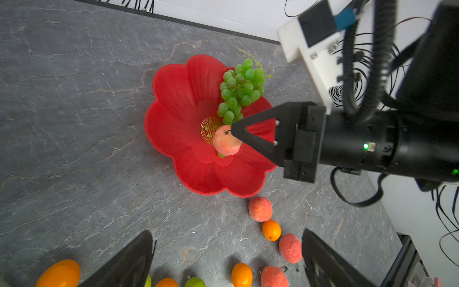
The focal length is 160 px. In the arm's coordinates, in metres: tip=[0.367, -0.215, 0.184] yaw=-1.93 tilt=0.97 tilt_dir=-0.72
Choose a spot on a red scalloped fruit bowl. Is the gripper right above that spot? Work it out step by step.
Red scalloped fruit bowl: at (185, 85)
Spot straight below the gripper: (173, 226)
Gap right in the picture ≈ -0.013 m (as if seen from straight overhead; perspective puts the point's pixel right of the landing spot)
Gap up in the picture ≈ 0.223 m
Picture right, in the arm's axes = (cos(yaw), sin(yaw)) = (cos(-1.93), sin(-1.93)) = (-0.352, -0.936)
Picture up, in the arm's axes = (-sin(yaw), cos(yaw)) = (0.936, -0.352)
Move = gap right × picture right + gap up × picture up = -0.013 × (-0.352, -0.936) + 0.223 × (0.936, -0.352) = (0.213, -0.066) m
Goal = tip + move = (0.367, -0.215) + (0.213, -0.066) = (0.580, -0.281) m
Distance to move = √(0.213² + (-0.066)²) = 0.223 m
Lined up (within 0.02 m)? 0.223 ≥ 0.02, so no
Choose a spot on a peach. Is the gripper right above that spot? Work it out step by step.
Peach: at (227, 144)
Spot straight below the gripper: (173, 226)
Gap right in the picture ≈ 0.045 m
Gap up in the picture ≈ 0.101 m
Picture right, in the arm's axes = (cos(yaw), sin(yaw)) = (cos(-1.93), sin(-1.93)) = (-0.352, -0.936)
Picture up, in the arm's axes = (-sin(yaw), cos(yaw)) = (0.936, -0.352)
Move = gap right × picture right + gap up × picture up = 0.045 × (-0.352, -0.936) + 0.101 × (0.936, -0.352) = (0.079, -0.078) m
Goal = tip + move = (0.367, -0.215) + (0.079, -0.078) = (0.446, -0.293) m
Distance to move = √(0.079² + (-0.078)²) = 0.111 m
Lined up (within 0.02 m)? 0.111 ≥ 0.02, so no
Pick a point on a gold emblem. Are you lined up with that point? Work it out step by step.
Gold emblem: at (211, 124)
Spot straight below the gripper: (173, 226)
Gap right in the picture ≈ 0.049 m
Gap up in the picture ≈ 0.174 m
Picture right, in the arm's axes = (cos(yaw), sin(yaw)) = (cos(-1.93), sin(-1.93)) = (-0.352, -0.936)
Picture up, in the arm's axes = (-sin(yaw), cos(yaw)) = (0.936, -0.352)
Move = gap right × picture right + gap up × picture up = 0.049 × (-0.352, -0.936) + 0.174 × (0.936, -0.352) = (0.146, -0.107) m
Goal = tip + move = (0.367, -0.215) + (0.146, -0.107) = (0.513, -0.322) m
Distance to move = √(0.146² + (-0.107)²) = 0.181 m
Lined up (within 0.02 m)? 0.181 ≥ 0.02, so no
